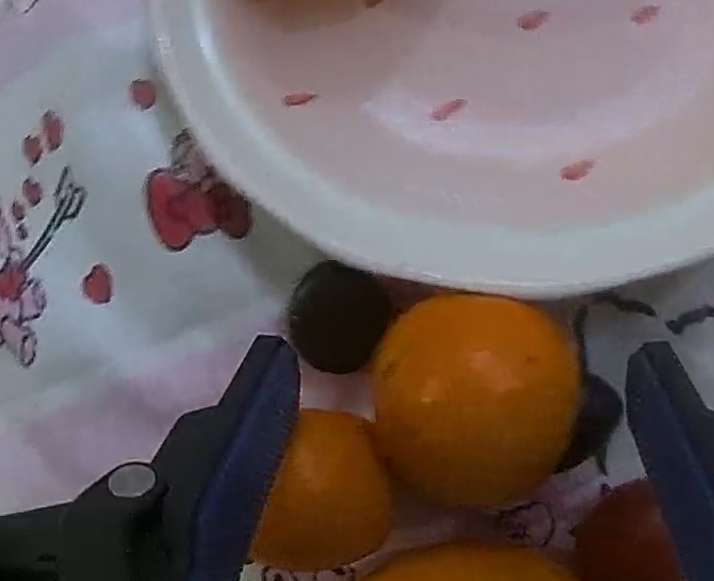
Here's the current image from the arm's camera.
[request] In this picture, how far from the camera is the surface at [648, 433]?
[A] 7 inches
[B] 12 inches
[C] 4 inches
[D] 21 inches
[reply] C
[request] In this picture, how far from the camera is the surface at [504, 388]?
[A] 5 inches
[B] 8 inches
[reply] A
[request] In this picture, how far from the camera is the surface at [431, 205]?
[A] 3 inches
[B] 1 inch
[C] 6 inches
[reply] C
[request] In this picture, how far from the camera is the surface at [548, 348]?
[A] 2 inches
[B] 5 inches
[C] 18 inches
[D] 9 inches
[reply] B
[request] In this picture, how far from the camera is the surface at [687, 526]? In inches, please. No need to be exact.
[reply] 3 inches
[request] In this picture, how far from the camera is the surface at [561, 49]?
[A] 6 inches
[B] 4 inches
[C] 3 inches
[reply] A
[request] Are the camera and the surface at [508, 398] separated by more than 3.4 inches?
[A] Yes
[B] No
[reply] A
